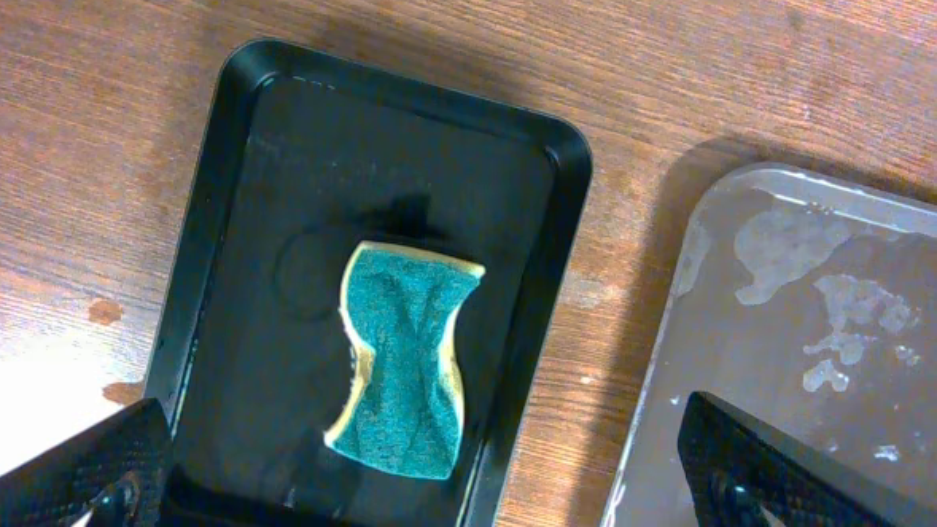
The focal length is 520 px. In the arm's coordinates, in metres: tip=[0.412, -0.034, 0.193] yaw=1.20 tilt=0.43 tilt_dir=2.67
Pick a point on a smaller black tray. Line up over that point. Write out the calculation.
Smaller black tray: at (355, 153)
Spot straight below the gripper: (413, 299)
Error right in the picture ≈ -0.033 m
Error up in the picture ≈ 0.078 m
Picture right, in the arm's axes = (cos(yaw), sin(yaw)) = (cos(1.20), sin(1.20)) = (0.362, 0.932)
Picture up, in the arm's axes = (-sin(yaw), cos(yaw)) = (-0.932, 0.362)
Move = error right * picture right + error up * picture up = -0.033 * (0.362, 0.932) + 0.078 * (-0.932, 0.362) = (-0.085, -0.003) m
Target = tip + move = (0.412, -0.034) + (-0.085, -0.003) = (0.327, -0.037) m
Distance to move = sqrt((-0.085)^2 + (-0.003)^2) = 0.085 m
Lined up to begin with (within 0.02 m)? 0.085 >= 0.02, so no
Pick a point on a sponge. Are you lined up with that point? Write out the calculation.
Sponge: at (408, 285)
Spot straight below the gripper: (413, 299)
Error right in the picture ≈ -0.003 m
Error up in the picture ≈ 0.007 m
Picture right, in the arm's axes = (cos(yaw), sin(yaw)) = (cos(1.20), sin(1.20)) = (0.362, 0.932)
Picture up, in the arm's axes = (-sin(yaw), cos(yaw)) = (-0.932, 0.362)
Move = error right * picture right + error up * picture up = -0.003 * (0.362, 0.932) + 0.007 * (-0.932, 0.362) = (-0.008, 0.000) m
Target = tip + move = (0.412, -0.034) + (-0.008, 0.000) = (0.404, -0.034) m
Distance to move = sqrt((-0.008)^2 + 0.000^2) = 0.008 m
Lined up (within 0.02 m)? 0.008 < 0.02, so yes
